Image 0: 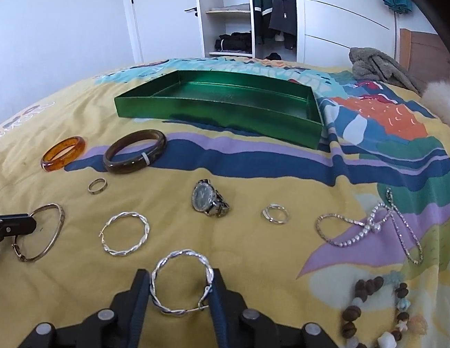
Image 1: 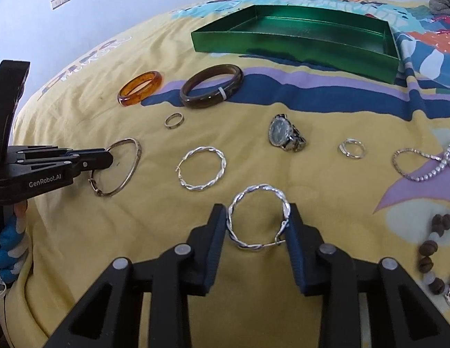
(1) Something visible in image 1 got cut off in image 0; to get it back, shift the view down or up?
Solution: down
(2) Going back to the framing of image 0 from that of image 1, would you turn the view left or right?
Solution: right
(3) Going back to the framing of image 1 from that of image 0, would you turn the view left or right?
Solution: left
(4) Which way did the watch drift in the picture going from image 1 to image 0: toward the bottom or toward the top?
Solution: toward the bottom
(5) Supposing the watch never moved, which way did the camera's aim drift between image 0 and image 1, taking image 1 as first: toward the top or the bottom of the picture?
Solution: the top
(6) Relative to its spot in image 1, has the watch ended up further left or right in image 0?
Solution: left
